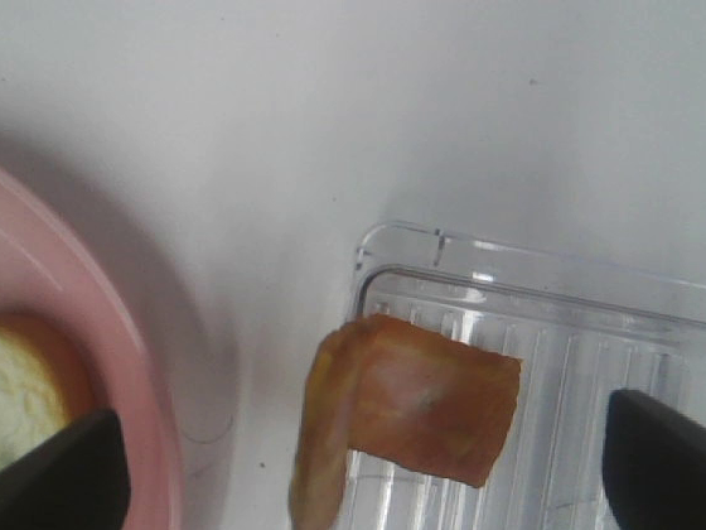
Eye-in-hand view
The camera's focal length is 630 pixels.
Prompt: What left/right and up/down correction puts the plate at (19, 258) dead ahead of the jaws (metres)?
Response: 0.094 left / 0.014 up

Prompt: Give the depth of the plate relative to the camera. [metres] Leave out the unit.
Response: 0.179

